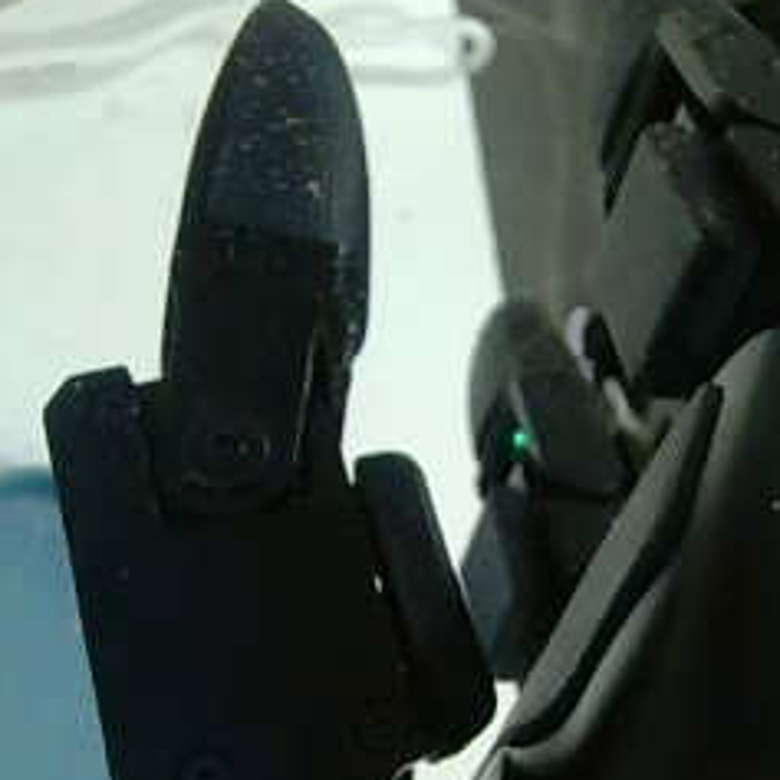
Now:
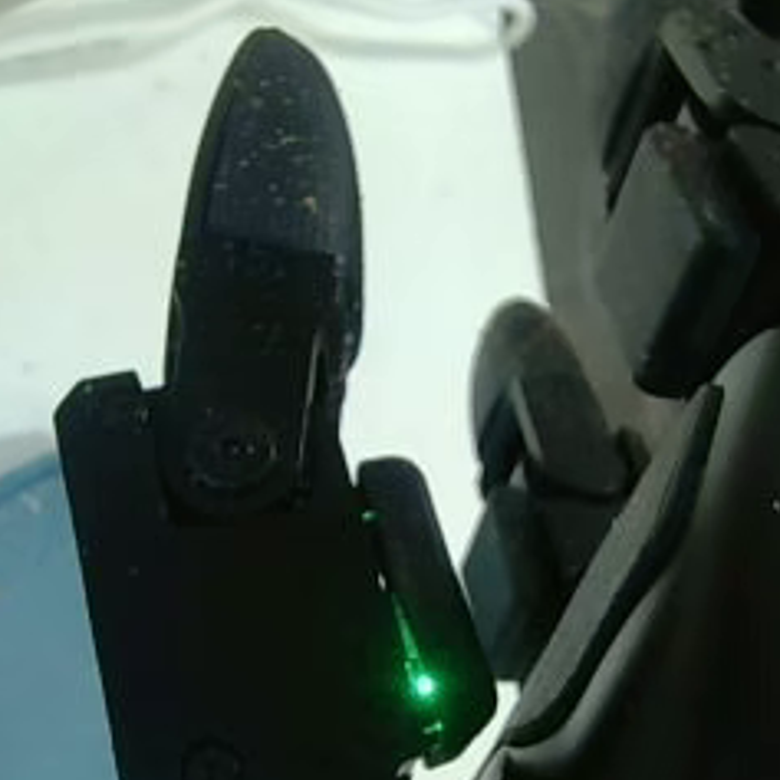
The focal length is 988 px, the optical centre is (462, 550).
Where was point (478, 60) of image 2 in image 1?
[437, 86]
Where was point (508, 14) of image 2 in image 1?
[467, 41]
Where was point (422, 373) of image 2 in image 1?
[382, 394]
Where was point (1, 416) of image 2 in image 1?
out of view
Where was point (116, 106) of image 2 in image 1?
[68, 129]
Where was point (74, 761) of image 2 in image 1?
out of view
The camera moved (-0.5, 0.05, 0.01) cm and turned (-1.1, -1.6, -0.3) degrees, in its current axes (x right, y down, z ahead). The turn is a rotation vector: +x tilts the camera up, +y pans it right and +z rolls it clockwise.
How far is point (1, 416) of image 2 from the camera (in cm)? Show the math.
Match in image 1: out of view, so can't triangulate
Depth ≈ 24.9 cm
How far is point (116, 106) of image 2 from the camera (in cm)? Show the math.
Match in image 1: (68, 129)
Lens distortion: small
Without the rotation = (68, 129) rotated by (1.1, 1.6, 0.3) degrees = (99, 109)
Disparity in x = 99 - 116 = -17 px
Pixels from centre = 99 - 462 = -363 px
Depth = (focal length * move right - pixels from centre * move ahead) / disparity = (988 * (-0.5) - (-363) * 0.01) / (-17) = (-494 - (-3.63)) / (-17) = -490.37 / (-17) = 28.8 cm
